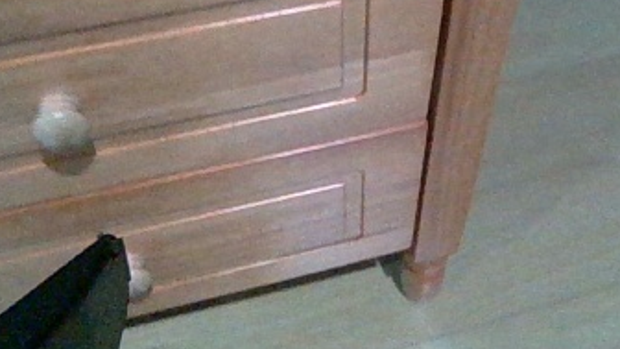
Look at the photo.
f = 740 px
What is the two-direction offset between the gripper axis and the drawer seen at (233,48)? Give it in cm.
It's 6.7 cm left and 7.8 cm down in the gripper's frame.

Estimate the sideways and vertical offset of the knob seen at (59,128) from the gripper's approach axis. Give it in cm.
The sideways and vertical offset from the gripper's axis to the knob seen at (59,128) is 14.3 cm left and 10.5 cm down.

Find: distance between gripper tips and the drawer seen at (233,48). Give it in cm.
Close to 24.8 cm.

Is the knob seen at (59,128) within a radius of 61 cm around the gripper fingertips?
yes

